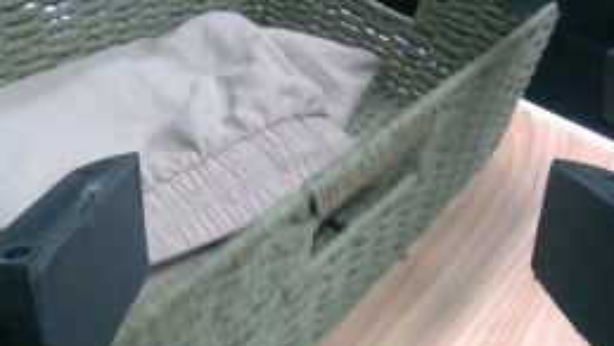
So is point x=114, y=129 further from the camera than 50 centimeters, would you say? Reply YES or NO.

NO

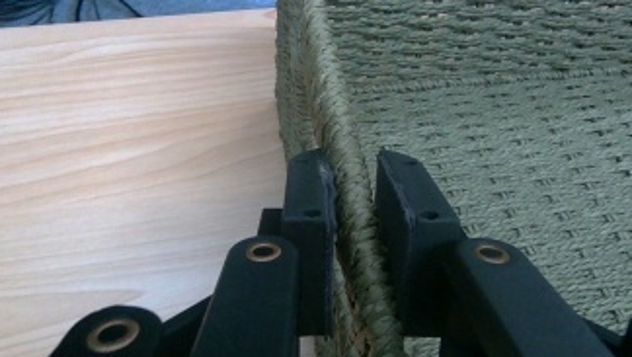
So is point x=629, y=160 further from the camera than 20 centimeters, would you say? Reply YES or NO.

YES

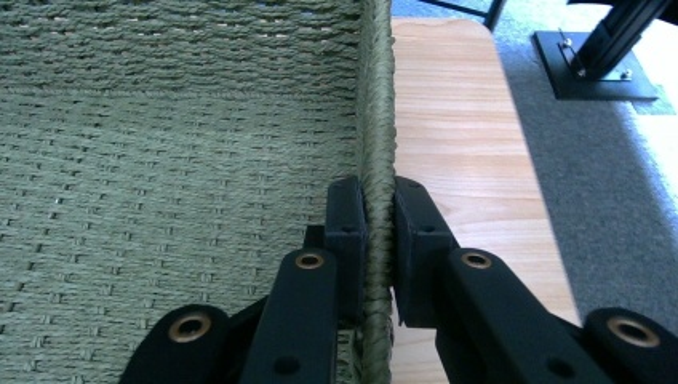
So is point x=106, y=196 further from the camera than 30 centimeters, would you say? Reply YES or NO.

NO

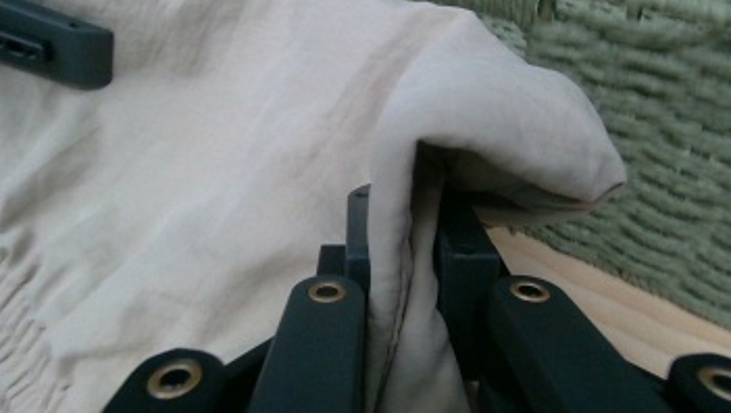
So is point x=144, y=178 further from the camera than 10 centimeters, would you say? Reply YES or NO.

YES

